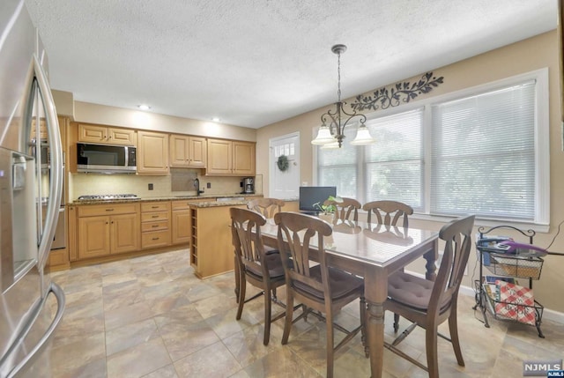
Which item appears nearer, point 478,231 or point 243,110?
point 478,231

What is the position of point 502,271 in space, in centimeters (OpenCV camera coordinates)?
(189, 71, 204)

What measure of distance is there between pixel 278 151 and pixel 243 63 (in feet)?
8.31

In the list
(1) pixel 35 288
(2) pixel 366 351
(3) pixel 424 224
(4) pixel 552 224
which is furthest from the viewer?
(3) pixel 424 224

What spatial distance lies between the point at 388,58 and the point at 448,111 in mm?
941

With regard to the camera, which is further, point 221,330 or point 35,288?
point 221,330

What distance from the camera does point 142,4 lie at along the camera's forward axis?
1.79 m

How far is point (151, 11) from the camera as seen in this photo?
1.85m

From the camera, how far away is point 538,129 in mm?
2146

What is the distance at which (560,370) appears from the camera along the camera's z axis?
5.03 ft

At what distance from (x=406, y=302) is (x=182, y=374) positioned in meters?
1.49

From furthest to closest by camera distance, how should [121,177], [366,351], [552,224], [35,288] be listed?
[121,177] → [552,224] → [366,351] → [35,288]

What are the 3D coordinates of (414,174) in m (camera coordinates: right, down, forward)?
(1.69, -0.18, 3.03)

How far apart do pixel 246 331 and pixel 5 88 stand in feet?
6.57

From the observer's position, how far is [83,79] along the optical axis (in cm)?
299

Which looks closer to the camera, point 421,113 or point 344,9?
point 344,9

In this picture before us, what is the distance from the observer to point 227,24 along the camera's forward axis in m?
2.01

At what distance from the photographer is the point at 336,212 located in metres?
2.79

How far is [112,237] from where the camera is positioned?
3.75 m

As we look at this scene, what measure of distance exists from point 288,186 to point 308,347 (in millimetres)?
3333

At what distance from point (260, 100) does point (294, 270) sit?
294 cm

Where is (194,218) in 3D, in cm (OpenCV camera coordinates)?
(-117, 39, 317)

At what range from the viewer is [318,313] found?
2113 mm
